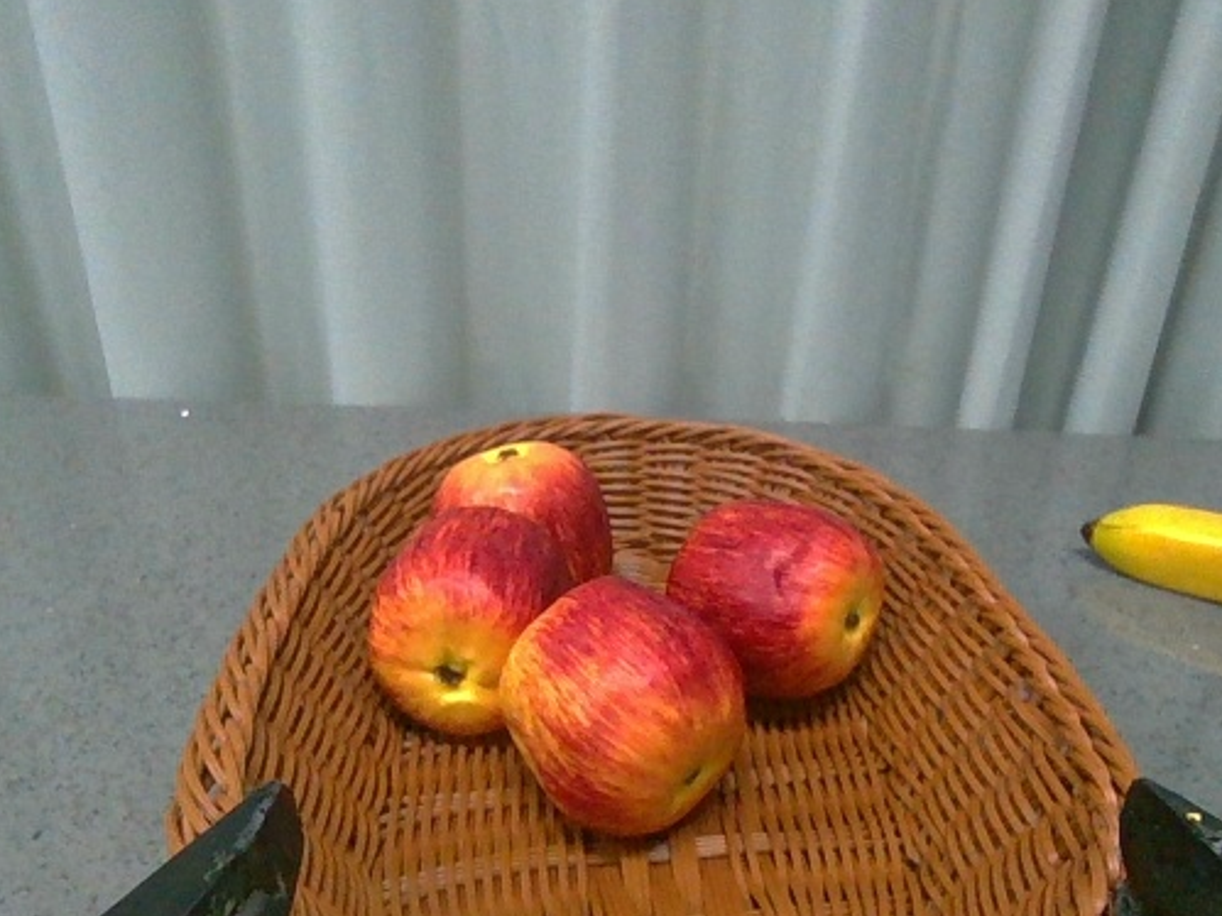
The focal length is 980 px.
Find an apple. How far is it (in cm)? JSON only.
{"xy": [620, 689], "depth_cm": 25.9}
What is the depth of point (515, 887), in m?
0.274
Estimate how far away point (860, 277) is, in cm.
61.6
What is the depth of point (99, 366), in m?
0.674
